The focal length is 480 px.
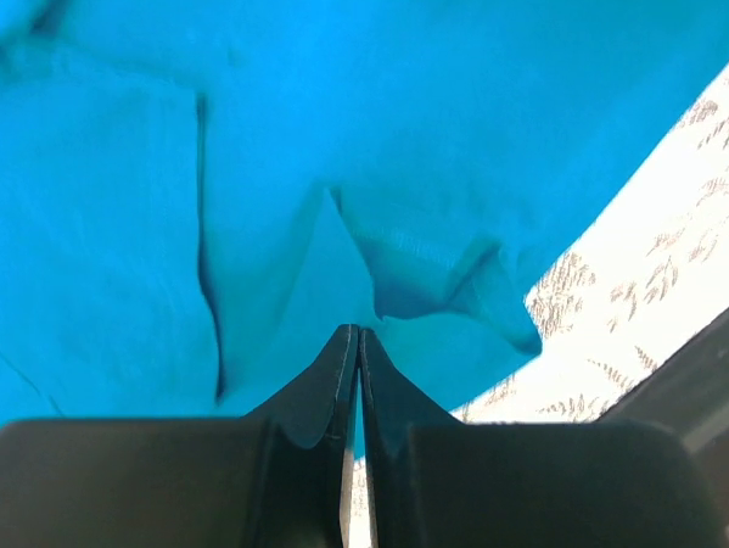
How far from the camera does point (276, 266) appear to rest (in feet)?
0.723

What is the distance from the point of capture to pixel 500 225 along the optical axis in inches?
8.71

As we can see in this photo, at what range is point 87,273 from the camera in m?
0.214

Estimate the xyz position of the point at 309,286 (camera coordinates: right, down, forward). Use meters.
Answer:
(-0.025, 0.006, 0.217)

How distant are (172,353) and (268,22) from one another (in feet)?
0.506

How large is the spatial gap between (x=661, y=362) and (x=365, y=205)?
0.179m

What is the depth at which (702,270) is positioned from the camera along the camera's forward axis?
0.237 meters

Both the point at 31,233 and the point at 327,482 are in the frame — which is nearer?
the point at 327,482

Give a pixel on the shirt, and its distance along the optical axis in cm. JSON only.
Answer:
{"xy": [163, 165], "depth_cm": 20.2}

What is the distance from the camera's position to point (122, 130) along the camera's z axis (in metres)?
0.197

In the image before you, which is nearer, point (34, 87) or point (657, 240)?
point (34, 87)

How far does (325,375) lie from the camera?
101 millimetres

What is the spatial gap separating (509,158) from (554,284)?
2.64 inches

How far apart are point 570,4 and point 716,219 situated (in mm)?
124

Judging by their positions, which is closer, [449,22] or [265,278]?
[449,22]

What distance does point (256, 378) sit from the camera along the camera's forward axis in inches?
9.17

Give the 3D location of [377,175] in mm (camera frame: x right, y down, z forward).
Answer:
(6, -43, 212)

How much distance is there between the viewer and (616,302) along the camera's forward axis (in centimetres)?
23.9
